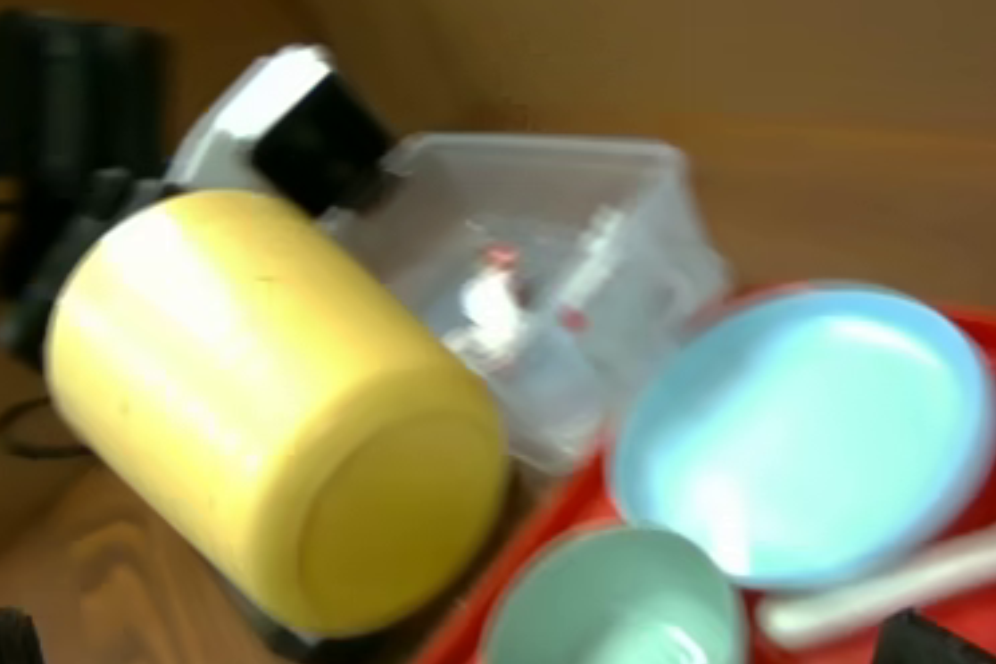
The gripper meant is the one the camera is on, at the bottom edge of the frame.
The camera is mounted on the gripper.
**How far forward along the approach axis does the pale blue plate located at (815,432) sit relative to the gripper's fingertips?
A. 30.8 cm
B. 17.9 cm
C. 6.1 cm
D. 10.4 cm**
A

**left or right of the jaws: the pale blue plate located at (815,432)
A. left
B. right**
B

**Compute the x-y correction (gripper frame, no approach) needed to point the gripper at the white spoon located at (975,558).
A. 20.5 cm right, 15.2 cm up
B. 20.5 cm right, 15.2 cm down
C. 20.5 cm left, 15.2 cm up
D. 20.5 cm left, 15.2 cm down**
B

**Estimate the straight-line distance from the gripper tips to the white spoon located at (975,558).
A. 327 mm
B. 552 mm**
A

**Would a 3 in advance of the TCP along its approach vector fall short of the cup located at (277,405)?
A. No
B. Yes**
A

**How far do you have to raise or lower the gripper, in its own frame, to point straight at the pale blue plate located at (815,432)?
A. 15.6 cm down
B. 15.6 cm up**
A

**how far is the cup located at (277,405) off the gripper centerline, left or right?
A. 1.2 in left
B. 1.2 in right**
A

